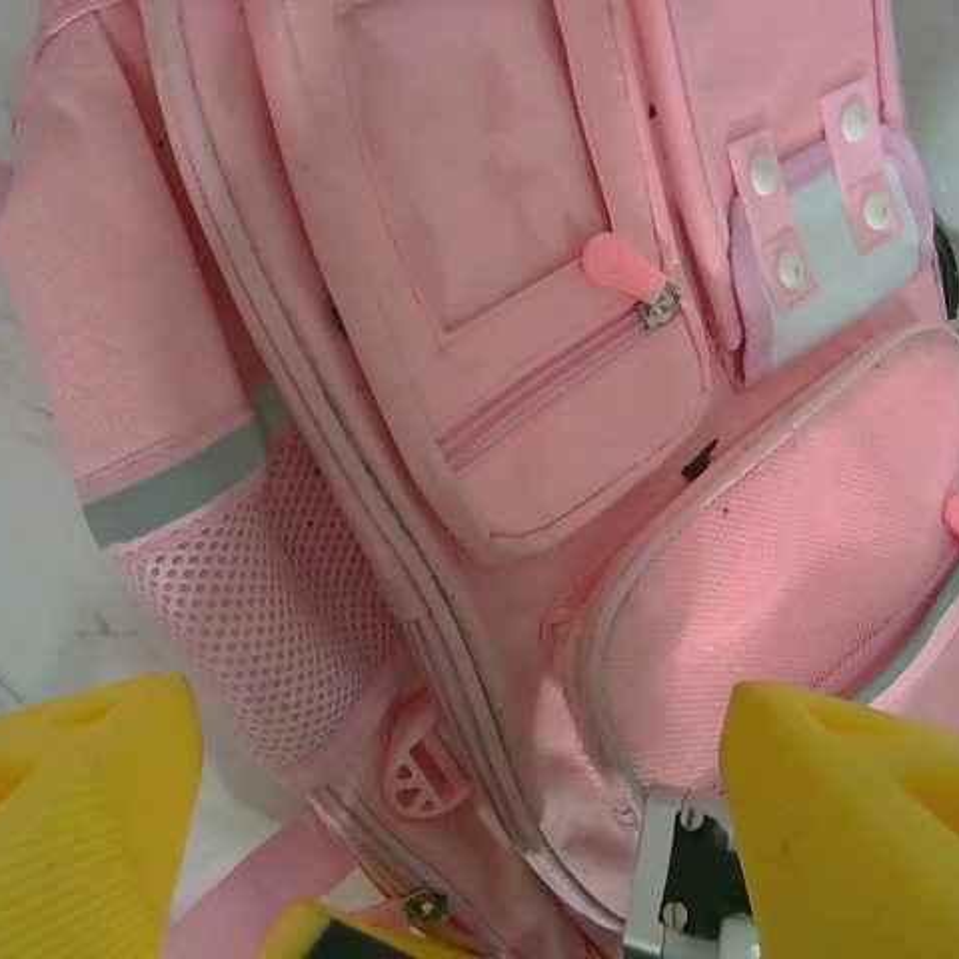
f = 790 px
Looking at this image, if the gripper moves 0.09 meters forward, will the fingertips stop short of the backpack at column 518, row 400? Return a boolean.
Answer:
true
Tell me if the fingertips are on the left or right side of the backpack at column 518, row 400 as seen in the image.
Answer:
left
